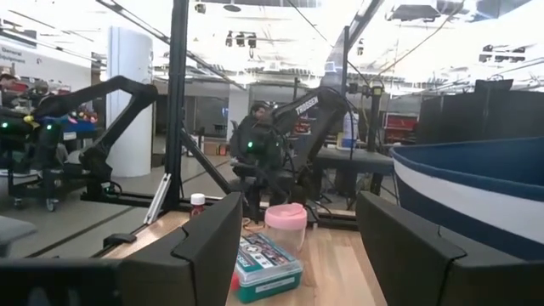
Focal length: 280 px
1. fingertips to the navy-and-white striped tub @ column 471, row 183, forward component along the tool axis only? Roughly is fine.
12cm
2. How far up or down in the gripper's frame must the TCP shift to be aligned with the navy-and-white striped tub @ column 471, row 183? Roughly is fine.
down by 5cm
